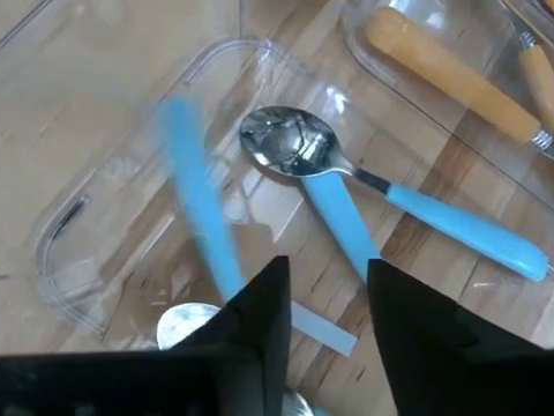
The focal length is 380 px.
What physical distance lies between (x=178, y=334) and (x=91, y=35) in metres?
0.131

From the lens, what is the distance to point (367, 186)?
0.162 metres

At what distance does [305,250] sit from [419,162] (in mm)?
70

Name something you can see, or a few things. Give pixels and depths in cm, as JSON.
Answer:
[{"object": "light-blue-handled spoon", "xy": [458, 225], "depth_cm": 15.7}]

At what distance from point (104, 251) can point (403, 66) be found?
0.160m

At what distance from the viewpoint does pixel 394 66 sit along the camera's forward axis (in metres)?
0.179

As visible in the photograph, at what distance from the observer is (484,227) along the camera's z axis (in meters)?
0.159

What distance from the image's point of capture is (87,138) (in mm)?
159

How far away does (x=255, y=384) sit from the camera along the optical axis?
0.050 meters

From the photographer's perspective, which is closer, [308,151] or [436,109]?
[308,151]

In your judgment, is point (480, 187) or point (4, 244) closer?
point (4, 244)

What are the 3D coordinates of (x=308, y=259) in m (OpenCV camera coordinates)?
(0.014, 0.023, 0.164)

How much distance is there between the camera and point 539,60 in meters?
0.180

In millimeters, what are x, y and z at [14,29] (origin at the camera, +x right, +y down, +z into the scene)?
(-108, -74, 161)

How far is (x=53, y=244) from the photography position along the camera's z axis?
153 millimetres

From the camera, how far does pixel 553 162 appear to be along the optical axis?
0.183m

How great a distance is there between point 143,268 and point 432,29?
0.178m
